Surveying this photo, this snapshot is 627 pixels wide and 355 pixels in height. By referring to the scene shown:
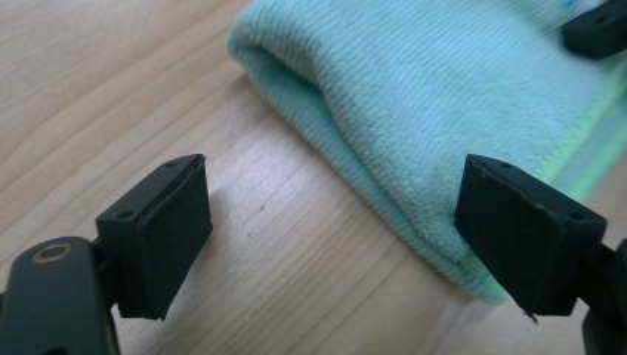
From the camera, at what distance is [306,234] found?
0.109 meters

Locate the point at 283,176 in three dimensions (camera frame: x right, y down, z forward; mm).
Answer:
(-11, 0, 115)

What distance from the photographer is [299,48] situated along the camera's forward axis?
10.1 centimetres

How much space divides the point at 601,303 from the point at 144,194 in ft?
0.312

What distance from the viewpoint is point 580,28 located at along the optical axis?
12.1 centimetres

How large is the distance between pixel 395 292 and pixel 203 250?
2.53 inches

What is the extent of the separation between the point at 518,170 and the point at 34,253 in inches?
4.33

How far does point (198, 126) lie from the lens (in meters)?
0.118

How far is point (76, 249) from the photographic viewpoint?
62mm

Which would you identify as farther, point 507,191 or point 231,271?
point 231,271

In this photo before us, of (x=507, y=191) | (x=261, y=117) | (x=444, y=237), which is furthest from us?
(x=261, y=117)

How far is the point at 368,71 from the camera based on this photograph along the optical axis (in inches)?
3.82

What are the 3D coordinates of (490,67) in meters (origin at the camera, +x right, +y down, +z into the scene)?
(0.062, -0.039, 0.112)

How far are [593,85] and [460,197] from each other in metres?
0.086

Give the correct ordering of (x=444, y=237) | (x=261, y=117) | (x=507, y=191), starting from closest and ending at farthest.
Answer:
(x=507, y=191), (x=444, y=237), (x=261, y=117)

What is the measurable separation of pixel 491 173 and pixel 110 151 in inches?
4.74

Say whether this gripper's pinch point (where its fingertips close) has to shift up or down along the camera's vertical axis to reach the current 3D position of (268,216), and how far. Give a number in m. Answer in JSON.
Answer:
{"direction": "down", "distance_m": 0.018}

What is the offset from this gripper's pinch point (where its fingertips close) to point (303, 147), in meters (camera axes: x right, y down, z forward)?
(-0.008, -0.007, 0.012)

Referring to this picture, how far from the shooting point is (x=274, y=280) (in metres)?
0.103

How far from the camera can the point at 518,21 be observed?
0.413ft

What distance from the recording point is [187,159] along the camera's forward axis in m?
0.088

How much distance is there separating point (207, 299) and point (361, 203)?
5.9 cm

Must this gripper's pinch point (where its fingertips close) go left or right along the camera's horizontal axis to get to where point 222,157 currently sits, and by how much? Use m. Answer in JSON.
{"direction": "left", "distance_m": 0.037}

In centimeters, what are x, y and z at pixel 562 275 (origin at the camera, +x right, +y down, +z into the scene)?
(5.1, 2.0, 6.5)

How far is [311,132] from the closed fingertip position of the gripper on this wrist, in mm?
16

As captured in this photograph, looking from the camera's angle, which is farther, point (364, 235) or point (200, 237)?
point (364, 235)

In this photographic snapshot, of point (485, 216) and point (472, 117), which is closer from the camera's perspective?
point (485, 216)
